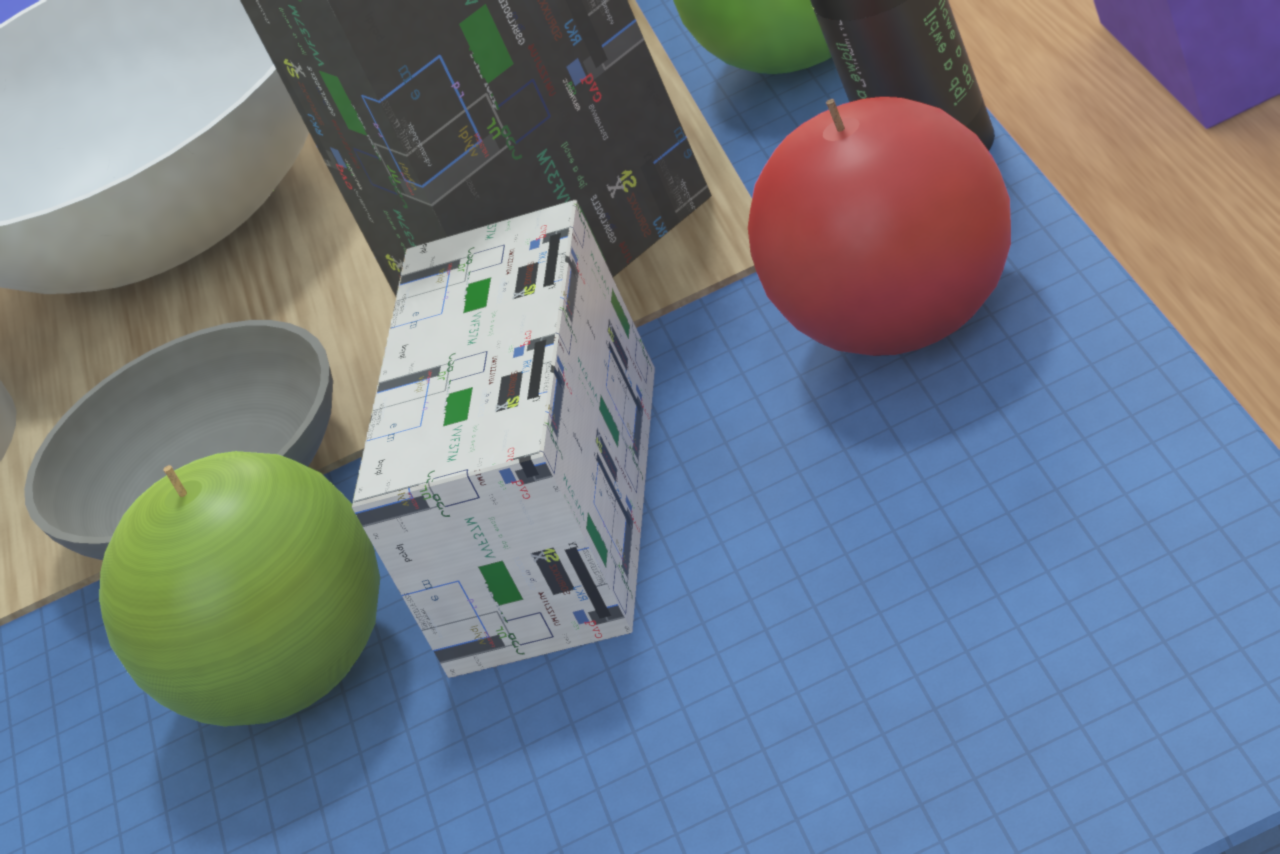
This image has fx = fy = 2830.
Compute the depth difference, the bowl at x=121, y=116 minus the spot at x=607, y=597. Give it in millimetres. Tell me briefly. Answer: With the spot at x=607, y=597 set to zero depth, the bowl at x=121, y=116 sits at 358 millimetres.
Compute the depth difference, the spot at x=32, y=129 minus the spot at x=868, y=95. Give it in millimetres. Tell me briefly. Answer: With the spot at x=868, y=95 set to zero depth, the spot at x=32, y=129 sits at 236 millimetres.
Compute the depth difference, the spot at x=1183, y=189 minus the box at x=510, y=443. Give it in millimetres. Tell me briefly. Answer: With the box at x=510, y=443 set to zero depth, the spot at x=1183, y=189 sits at 1610 millimetres.
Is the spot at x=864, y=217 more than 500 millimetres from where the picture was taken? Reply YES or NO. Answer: YES.
